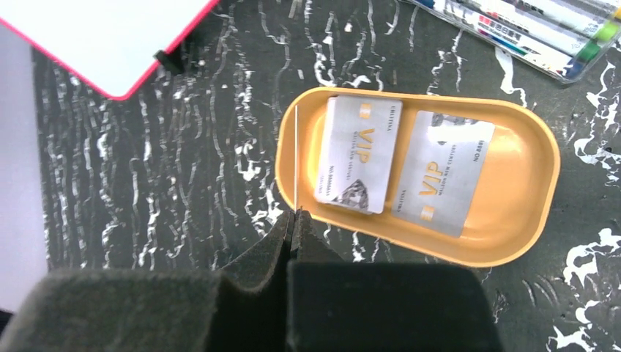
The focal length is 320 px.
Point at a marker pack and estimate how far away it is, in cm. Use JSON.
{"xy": [557, 33], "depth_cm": 18.9}
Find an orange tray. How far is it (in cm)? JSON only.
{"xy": [510, 207], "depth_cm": 21.3}
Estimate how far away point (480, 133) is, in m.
0.22
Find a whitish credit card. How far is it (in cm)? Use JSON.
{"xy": [361, 131], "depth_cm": 24.4}
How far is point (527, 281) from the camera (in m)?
0.22
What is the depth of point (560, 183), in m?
0.20
